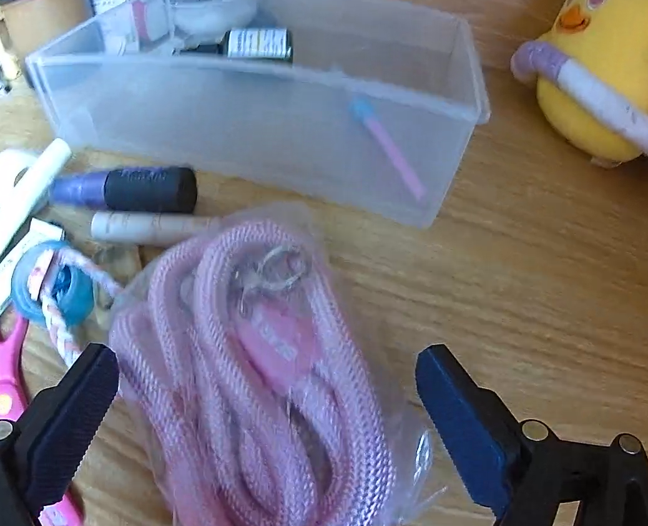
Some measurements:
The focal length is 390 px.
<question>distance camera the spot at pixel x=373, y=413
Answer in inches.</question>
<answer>Roughly 3.9in.</answer>
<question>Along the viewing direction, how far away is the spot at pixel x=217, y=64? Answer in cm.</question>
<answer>14.8cm.</answer>
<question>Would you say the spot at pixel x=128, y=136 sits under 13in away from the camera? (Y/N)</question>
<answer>Y</answer>
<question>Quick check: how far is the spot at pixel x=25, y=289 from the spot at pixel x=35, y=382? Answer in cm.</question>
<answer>Roughly 4.1cm.</answer>
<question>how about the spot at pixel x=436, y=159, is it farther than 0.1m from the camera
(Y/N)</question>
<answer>Y</answer>
